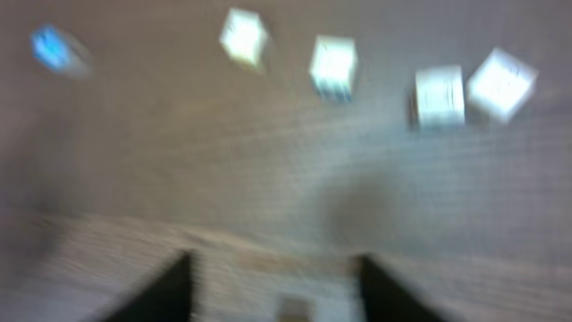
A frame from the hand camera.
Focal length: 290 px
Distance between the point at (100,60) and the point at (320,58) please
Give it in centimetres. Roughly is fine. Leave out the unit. 24
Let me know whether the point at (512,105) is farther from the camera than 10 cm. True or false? true
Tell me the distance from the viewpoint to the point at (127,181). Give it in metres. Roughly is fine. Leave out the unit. 0.29
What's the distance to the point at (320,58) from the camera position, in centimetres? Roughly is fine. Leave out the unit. 21
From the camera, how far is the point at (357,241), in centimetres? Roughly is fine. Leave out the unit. 23
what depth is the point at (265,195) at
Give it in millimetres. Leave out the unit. 250
